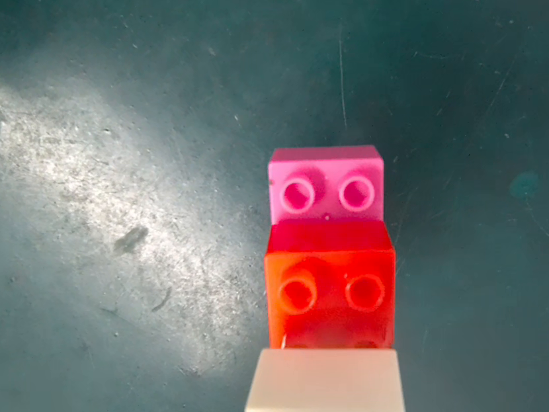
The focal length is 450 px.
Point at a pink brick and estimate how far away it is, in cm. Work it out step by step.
Location: (325, 182)
Edge pixels: (269, 186), (383, 182)
Size in the image = sqrt((383 - 269)^2 + (186 - 182)^2) = 114 px
Physical size ≈ 3.2 cm
Depth = focal length * physical size / size in the image = 450 * 3.2 / 114 = 12.6 cm
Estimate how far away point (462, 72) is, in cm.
21.5
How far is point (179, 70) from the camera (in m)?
0.21
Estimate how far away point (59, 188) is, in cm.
22.6
